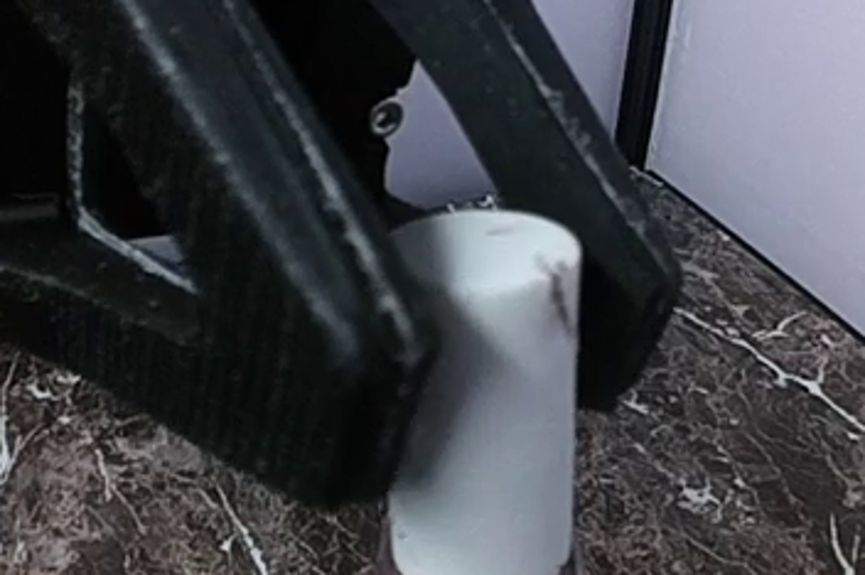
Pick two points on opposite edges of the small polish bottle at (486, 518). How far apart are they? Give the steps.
Physical size ≈ 1.6 cm
Endpoints: (389, 518), (571, 518)
Size in the image = 571 - 389 = 182 px
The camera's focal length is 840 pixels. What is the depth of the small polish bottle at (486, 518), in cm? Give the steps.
Distance = focal length × physical size / size in the image = 840 × 1.6 / 182 = 7.4 cm
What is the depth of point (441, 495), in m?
0.066
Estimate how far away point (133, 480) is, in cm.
49.7
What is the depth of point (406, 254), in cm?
6.2
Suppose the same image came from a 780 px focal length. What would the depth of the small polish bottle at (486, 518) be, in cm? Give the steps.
Distance = focal length × physical size / size in the image = 780 × 1.6 / 182 = 6.9 cm
